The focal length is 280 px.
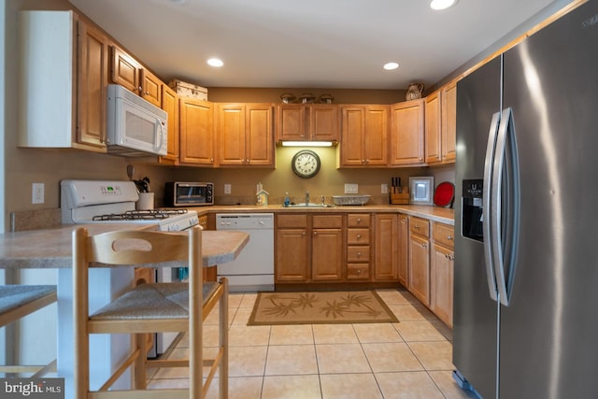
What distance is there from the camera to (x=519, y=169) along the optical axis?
1.13m

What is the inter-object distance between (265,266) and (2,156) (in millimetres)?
2194

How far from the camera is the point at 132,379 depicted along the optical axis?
122cm

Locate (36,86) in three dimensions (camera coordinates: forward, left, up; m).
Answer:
(1.53, 1.43, 0.62)

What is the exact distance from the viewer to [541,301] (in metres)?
1.05

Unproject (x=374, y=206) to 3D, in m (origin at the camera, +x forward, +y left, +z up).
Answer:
(3.24, -0.87, -0.09)

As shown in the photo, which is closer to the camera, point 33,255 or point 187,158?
point 33,255

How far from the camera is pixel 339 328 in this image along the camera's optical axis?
2289mm

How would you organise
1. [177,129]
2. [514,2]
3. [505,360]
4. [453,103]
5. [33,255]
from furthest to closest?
[177,129] > [453,103] > [514,2] > [505,360] > [33,255]

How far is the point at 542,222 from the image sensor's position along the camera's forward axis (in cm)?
104

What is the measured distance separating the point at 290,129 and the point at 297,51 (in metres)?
0.89

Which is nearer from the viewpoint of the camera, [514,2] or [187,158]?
[514,2]

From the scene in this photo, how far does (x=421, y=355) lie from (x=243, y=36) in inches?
110

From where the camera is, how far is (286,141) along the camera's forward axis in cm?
341

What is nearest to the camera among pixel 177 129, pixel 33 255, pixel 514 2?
pixel 33 255

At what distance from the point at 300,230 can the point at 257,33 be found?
190cm

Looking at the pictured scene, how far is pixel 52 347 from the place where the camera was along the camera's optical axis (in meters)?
1.60

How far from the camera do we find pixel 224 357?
1.28 metres

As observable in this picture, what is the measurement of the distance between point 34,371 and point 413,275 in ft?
8.91

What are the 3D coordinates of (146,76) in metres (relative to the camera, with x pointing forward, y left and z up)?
(2.38, 1.29, 1.04)

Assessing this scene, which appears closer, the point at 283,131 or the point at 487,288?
the point at 487,288

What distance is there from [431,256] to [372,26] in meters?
1.94

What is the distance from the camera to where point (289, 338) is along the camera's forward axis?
213 centimetres
